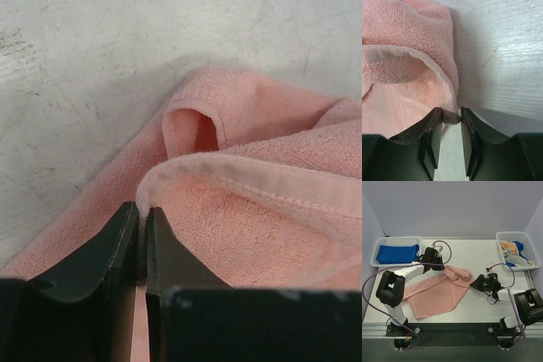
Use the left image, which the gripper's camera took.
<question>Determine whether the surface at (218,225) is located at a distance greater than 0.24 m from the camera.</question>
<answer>Nope.</answer>
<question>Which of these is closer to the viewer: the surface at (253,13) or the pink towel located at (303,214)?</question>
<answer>The pink towel located at (303,214).</answer>
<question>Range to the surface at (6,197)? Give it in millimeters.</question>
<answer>191 mm.</answer>
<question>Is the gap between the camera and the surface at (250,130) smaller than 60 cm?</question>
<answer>Yep.</answer>
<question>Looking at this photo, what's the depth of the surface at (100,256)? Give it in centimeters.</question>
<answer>9.2 cm.</answer>
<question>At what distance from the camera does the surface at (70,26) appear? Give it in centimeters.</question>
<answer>19.1 cm.</answer>
